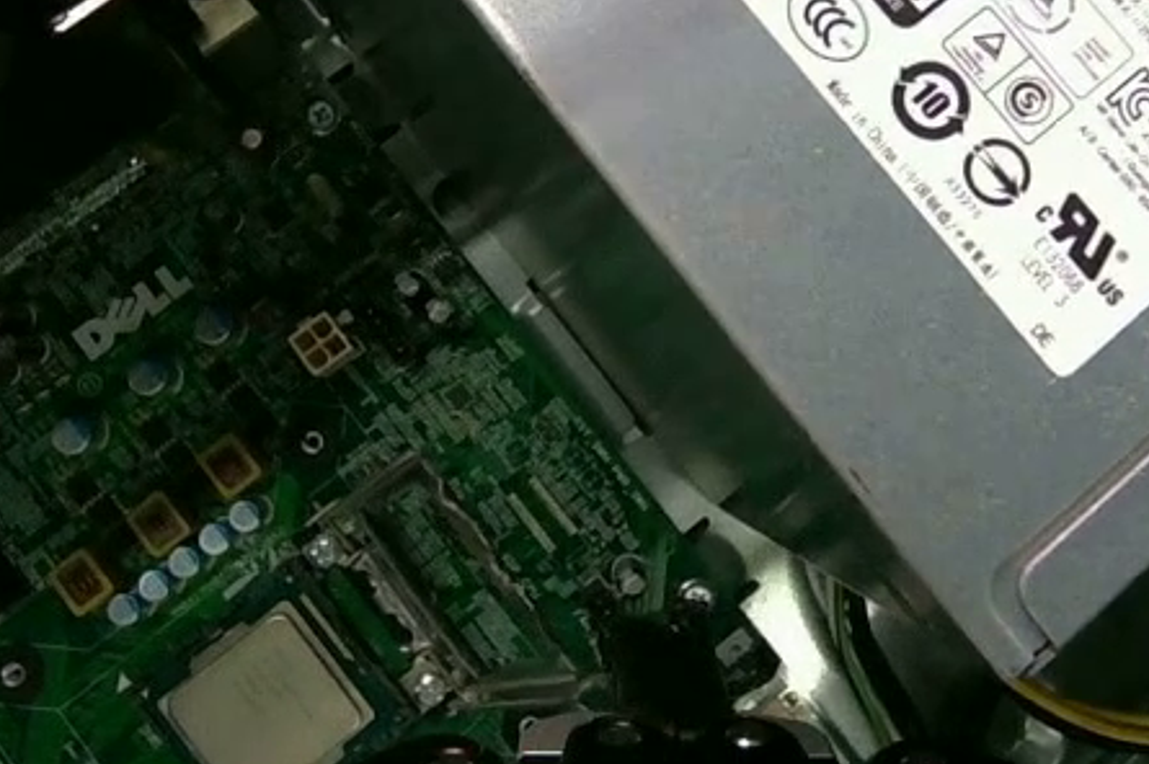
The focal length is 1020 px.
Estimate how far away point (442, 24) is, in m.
0.103
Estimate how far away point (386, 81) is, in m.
0.216
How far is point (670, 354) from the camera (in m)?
0.124
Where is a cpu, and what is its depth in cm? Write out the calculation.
Pixel: (272, 705)
Endpoints: (200, 760), (334, 659)
Apparent size = √((334 − 200)² + (760 − 659)²) = 168 px
Physical size ≈ 3.3 cm
Depth = focal length × physical size / apparent size = 1020 × 3.3 / 168 = 20.0 cm
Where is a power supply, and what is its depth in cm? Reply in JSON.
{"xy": [809, 89], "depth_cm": 8.7}
